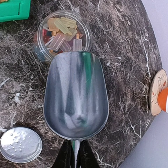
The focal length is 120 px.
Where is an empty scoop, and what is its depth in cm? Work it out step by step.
Location: (76, 94)
Endpoints: (43, 109), (108, 109)
Apparent size = 108 - 43 = 65 px
Actual size ≈ 5.6 cm
Depth = focal length * actual size / apparent size = 120 * 5.6 / 65 = 10.3 cm
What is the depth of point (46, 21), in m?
0.151
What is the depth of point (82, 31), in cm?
18.6
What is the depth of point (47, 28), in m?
0.155
